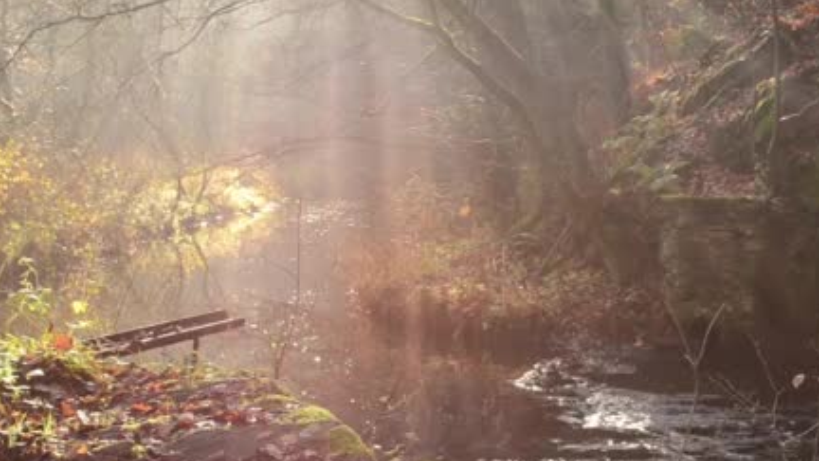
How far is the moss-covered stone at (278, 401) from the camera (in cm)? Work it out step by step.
Opposite edges: (253, 399), (299, 402)
Physical size ≈ 32.3 cm
Size in the image = √((299 - 253)² + (402 - 399)²) = 46 px
Focal length ≈ 870 px
Depth = focal length · physical size / size in the image = 870 · 32.3 / 46 = 610.9 cm
